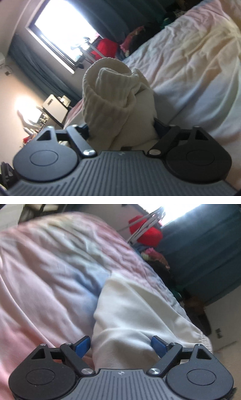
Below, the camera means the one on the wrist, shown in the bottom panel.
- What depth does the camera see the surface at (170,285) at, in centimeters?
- 129.5 cm.
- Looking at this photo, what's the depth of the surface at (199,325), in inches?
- 47.9 in.
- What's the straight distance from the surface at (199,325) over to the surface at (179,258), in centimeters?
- 95.9 cm.
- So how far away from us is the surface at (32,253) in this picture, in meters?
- 0.159 m.
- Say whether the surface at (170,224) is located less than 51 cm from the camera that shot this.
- Nope.
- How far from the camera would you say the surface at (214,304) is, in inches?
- 57.8 in.
